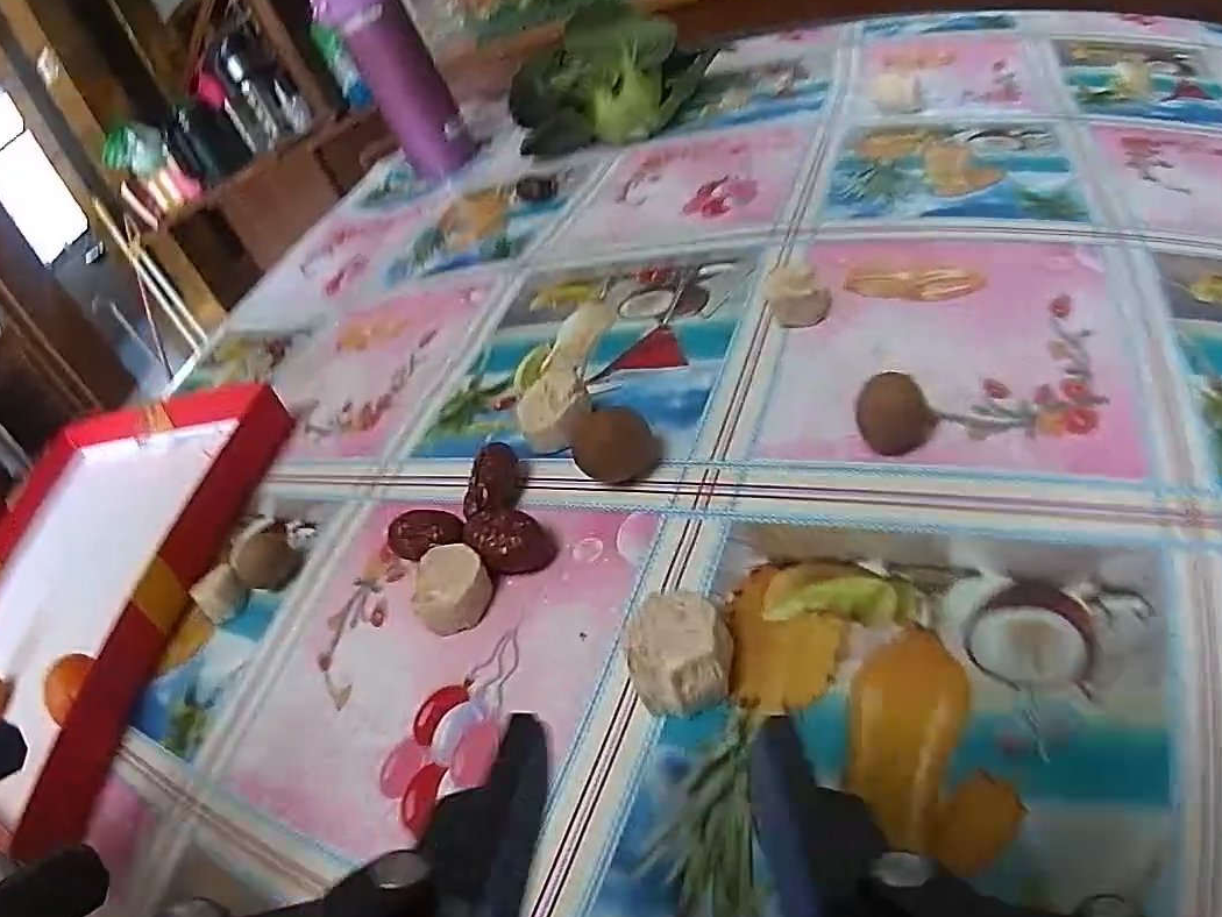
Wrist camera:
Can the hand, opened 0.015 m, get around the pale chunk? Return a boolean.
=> false
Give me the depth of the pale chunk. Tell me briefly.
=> Depth: 0.16 m.
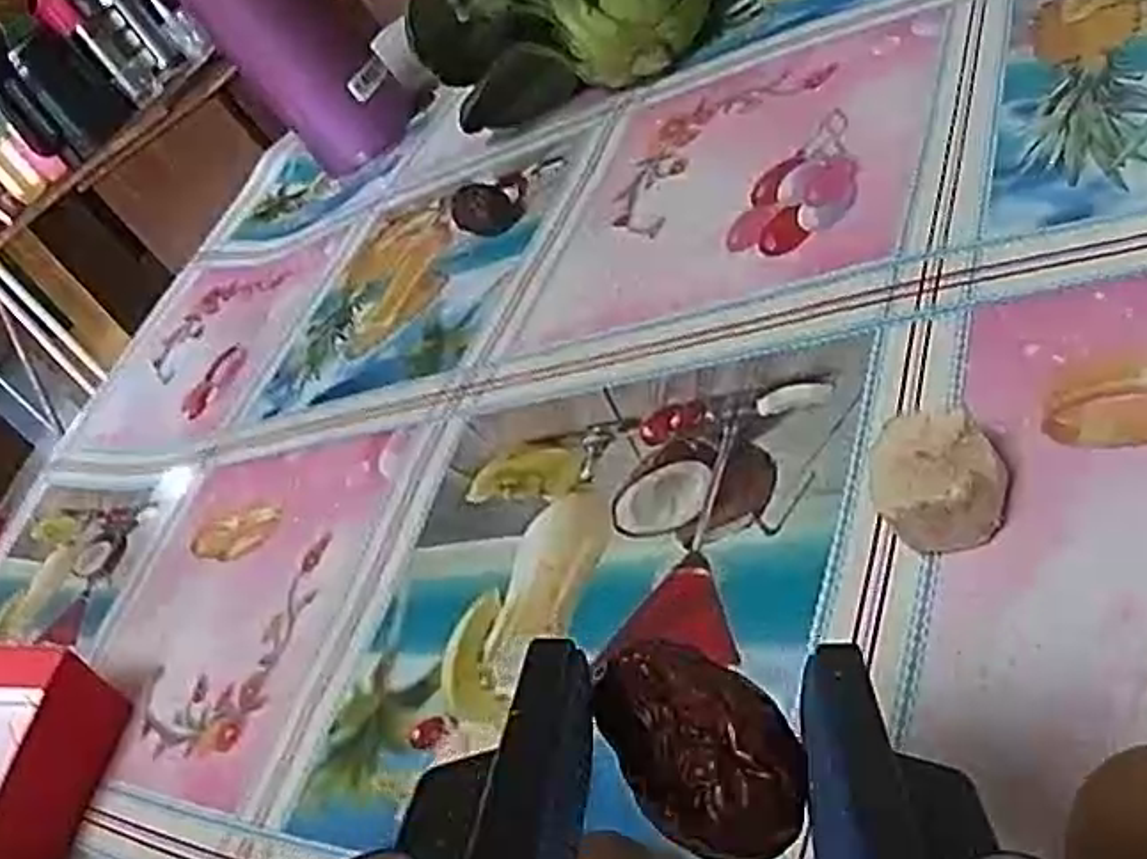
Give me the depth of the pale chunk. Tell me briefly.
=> Depth: 0.18 m.
